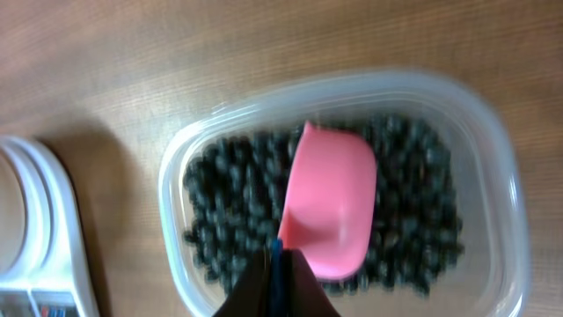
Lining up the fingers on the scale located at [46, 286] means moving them 234 mm to the left and 164 mm down.
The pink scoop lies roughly 33 mm from the fingertips.
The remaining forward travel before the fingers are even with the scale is 130 mm.
